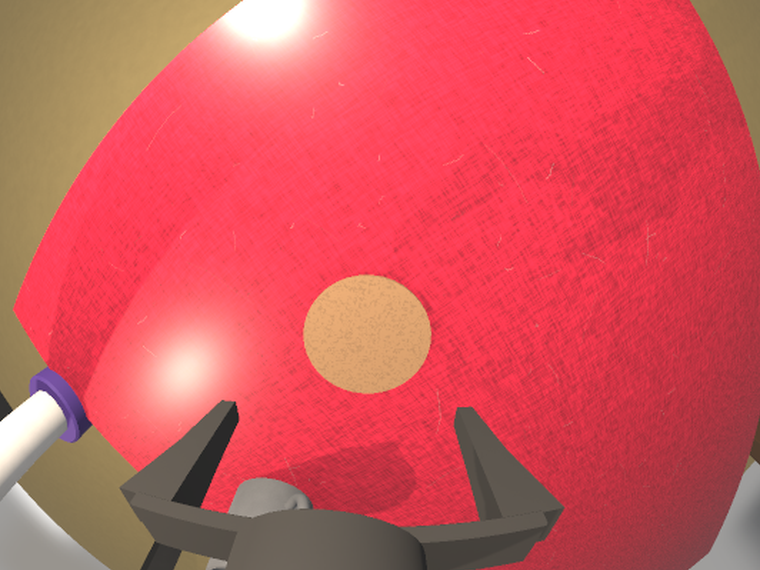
Say how the jaws should travel, in their own frame, to arrive at the coaster seen at 367,335. A rough figure will do.
right by 0 in; up by 0 in; forward by 3 in
How far past the fingertips, in the pointing direction, is the point at 315,130?
A: 4 in
B: 7 in
A: 4 in
How far ahead along the tool axis is the point at 287,79 from the TCP?
A: 4 in
B: 2 in
A: 4 in
how much further forward from the gripper tips to the point at 329,456
A: 3 in
B: 2 in
C: 1 in
D: 5 in
A: 3 in
The point at 329,456 sits on which side of the fingers, left or right?
A: right
B: left
B: left
Find how much the point at 329,456 is above or below the end effector axis, per the wrist camera.
A: down by 4 in
B: up by 4 in
A: down by 4 in
Does the point at 315,130 sit on the left-hand side of the gripper in this picture?
A: No
B: Yes
B: Yes
